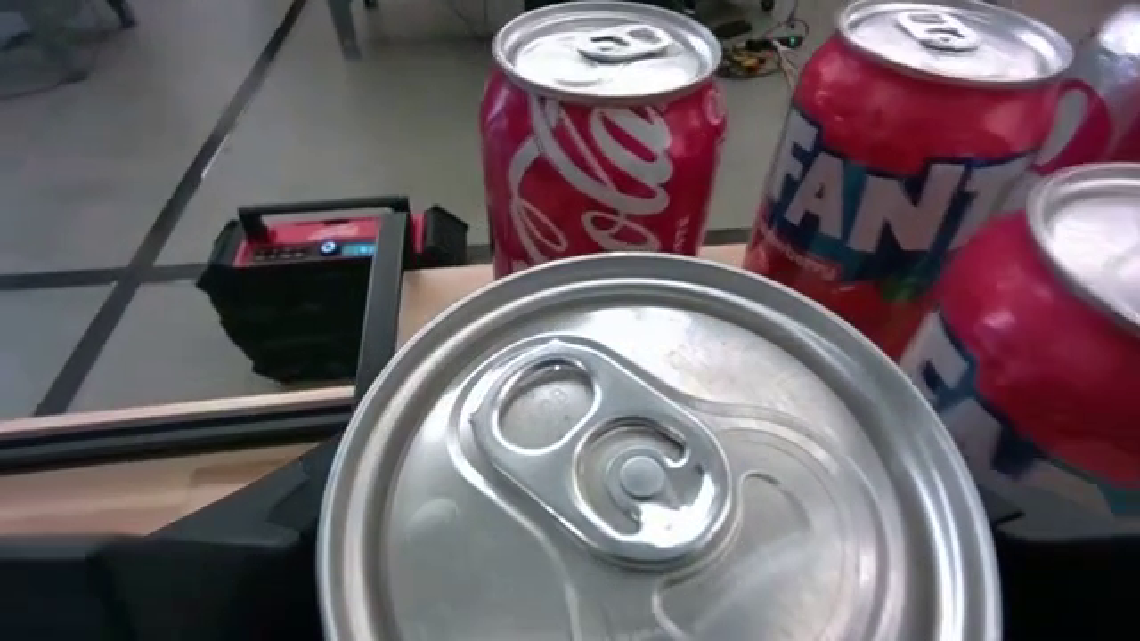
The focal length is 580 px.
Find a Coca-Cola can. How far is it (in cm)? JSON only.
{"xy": [606, 125], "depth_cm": 12.6}
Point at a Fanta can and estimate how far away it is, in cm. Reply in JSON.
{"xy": [909, 159], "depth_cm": 14.1}
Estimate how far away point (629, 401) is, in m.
0.065
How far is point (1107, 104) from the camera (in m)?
0.170
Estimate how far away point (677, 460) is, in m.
0.062
